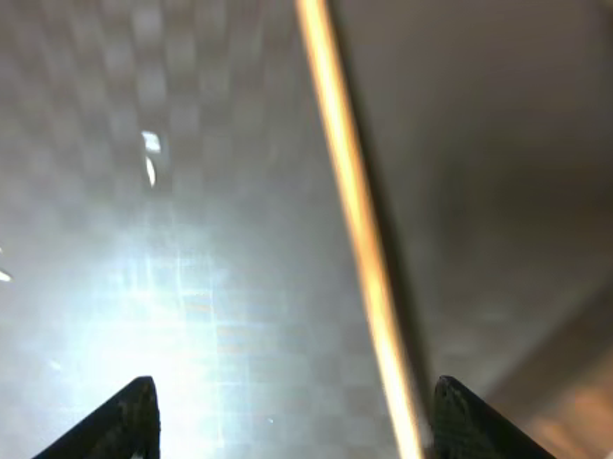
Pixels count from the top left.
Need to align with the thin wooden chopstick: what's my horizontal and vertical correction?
right 19mm, then up 18mm
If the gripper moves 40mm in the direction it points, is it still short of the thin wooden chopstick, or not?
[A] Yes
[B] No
[A]
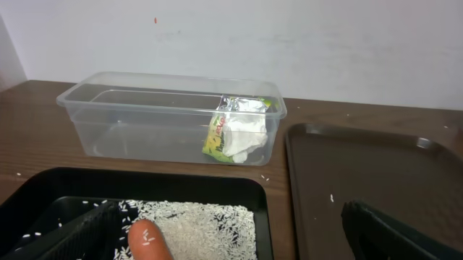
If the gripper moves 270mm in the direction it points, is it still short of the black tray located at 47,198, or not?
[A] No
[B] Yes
[A]
